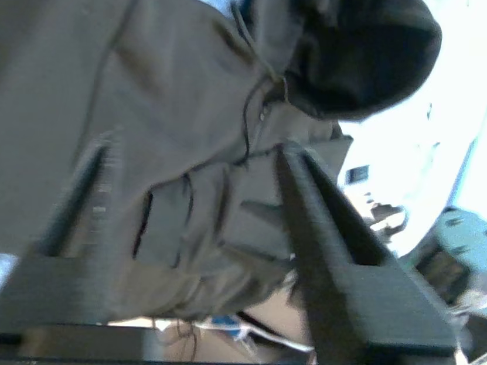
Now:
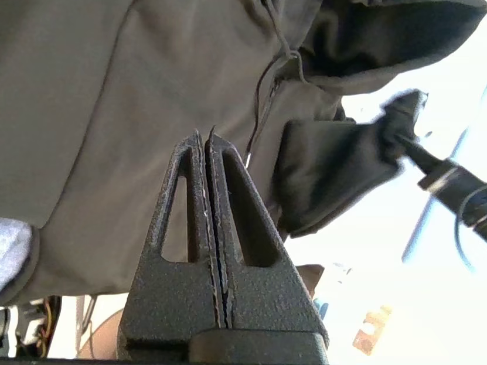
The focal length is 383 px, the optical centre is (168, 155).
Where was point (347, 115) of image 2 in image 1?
[343, 132]
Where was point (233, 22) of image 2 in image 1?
[213, 53]
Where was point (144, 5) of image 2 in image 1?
[122, 46]
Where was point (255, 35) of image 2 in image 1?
[237, 63]
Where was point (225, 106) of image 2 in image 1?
[212, 132]
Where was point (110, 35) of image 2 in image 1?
[90, 76]
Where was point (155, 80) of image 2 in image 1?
[138, 113]
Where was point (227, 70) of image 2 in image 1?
[211, 98]
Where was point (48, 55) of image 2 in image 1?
[31, 99]
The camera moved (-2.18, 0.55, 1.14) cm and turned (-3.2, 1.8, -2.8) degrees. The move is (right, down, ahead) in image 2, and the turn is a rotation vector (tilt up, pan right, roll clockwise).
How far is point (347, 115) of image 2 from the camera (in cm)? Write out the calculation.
Match in image 1: (343, 132)
Lens distortion: small
Without the rotation = (343, 132) rotated by (3.2, -1.8, 2.8) degrees = (331, 119)
Parallax in x = 331 − 347 = -16 px
Pixels from centre = 331 − 168 = 163 px
Depth = (focal length × move right − pixels from centre × move ahead) / parallax = (383 × (-2.18) − 163 × 1.14) / (-16) = (-834.94 − 185.82) / (-16) = -1020.76 / (-16) = 63.8 cm
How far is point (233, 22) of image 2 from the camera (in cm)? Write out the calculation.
Match in image 1: (213, 53)
Lens distortion: small
Without the rotation = (213, 53) rotated by (3.2, -1.8, 2.8) degrees = (207, 32)
Parallax in x = 207 − 233 = -26 px
Pixels from centre = 207 − 168 = 39 px
Depth = (focal length × move right − pixels from centre × move ahead) / parallax = (383 × (-2.18) − 39 × 1.14) / (-26) = (-834.94 − 44.46) / (-26) = -879.4 / (-26) = 33.8 cm
